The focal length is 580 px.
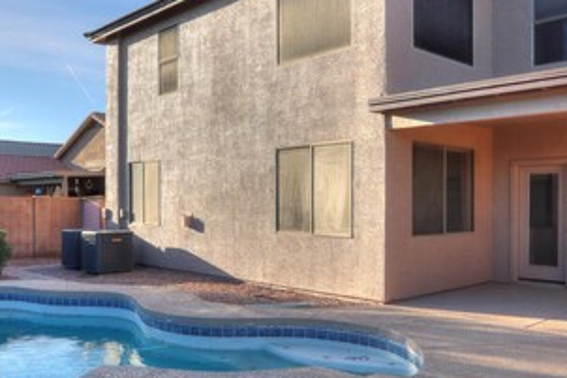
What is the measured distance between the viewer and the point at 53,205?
17.1m

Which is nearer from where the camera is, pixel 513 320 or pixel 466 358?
pixel 466 358

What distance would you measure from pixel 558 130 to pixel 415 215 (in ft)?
10.1

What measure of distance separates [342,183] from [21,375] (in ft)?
17.1

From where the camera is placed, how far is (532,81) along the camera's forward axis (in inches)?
274

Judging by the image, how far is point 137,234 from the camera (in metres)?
15.2

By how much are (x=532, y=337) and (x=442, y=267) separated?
331 cm

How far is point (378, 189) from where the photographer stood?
8908 mm

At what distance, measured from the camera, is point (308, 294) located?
398 inches

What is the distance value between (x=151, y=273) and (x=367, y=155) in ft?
21.7

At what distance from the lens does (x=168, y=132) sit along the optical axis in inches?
559

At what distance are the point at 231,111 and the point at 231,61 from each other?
3.40 ft

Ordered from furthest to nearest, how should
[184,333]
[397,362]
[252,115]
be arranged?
[252,115] > [184,333] > [397,362]

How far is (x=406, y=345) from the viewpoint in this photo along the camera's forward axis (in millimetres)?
6555

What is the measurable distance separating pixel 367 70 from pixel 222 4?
4.56 m

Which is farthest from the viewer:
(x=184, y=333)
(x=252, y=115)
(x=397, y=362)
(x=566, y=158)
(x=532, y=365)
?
(x=252, y=115)

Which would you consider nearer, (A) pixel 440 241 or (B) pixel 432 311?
(B) pixel 432 311

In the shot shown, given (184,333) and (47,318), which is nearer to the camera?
(184,333)

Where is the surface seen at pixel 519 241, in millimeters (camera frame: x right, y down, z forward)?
(4416, 982, 10422)

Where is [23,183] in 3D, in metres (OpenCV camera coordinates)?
(-12.98, -0.27, 31.43)

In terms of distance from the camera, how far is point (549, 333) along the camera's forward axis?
21.8 feet

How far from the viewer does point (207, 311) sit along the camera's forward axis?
8.41 meters

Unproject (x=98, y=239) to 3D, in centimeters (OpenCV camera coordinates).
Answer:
(-399, 112, 1340)
